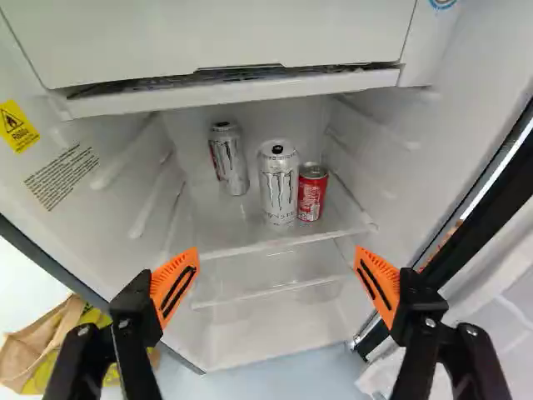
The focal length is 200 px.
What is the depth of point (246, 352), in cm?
54.3
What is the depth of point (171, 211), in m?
0.406
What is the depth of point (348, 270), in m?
0.503
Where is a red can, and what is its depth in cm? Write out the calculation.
Position in the image: (312, 193)
Edge pixels: (308, 222), (315, 162)
Apparent size = √((315 - 308)² + (222 - 162)²) = 60 px
Real size ≈ 11.2 cm
Depth = focal length · real size / apparent size = 200 · 11.2 / 60 = 37.3 cm
